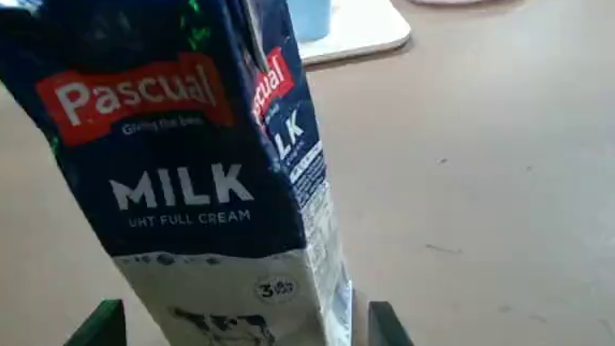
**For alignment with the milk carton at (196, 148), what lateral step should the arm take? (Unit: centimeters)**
Left: 1.2 centimeters.

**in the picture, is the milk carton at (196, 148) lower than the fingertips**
No.

